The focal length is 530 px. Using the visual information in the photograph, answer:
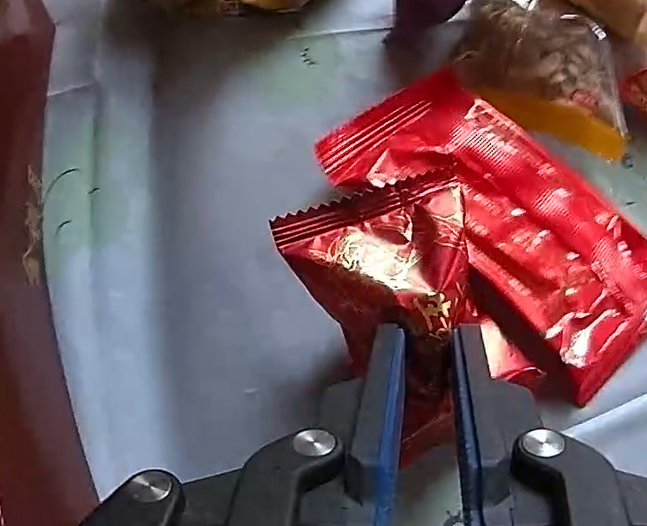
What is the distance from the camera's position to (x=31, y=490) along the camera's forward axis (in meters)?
0.105

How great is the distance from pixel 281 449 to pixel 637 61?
210mm

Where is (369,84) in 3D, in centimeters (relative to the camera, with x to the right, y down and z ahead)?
(1.6, -6.7, 19.3)

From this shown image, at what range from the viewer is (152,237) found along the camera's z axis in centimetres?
17.6

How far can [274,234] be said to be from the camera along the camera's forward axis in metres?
0.134

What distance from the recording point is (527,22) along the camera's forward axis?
0.546ft

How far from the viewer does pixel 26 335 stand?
133mm

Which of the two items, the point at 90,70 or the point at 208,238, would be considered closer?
the point at 208,238

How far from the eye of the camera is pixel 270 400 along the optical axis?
150 mm

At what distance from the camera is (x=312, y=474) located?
0.076 meters

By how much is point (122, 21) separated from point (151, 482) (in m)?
0.206

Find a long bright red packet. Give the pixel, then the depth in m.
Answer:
(525, 234), 0.150 m

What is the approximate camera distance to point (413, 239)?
0.126m

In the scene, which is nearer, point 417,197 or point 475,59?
point 417,197

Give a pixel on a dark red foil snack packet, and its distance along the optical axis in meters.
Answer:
[391, 265], 0.123 meters

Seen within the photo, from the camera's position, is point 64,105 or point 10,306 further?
point 64,105

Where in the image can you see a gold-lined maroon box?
(16,199)

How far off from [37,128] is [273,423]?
0.450ft

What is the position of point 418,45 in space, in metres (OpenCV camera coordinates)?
(0.037, -0.088, 0.200)

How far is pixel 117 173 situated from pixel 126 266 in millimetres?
37
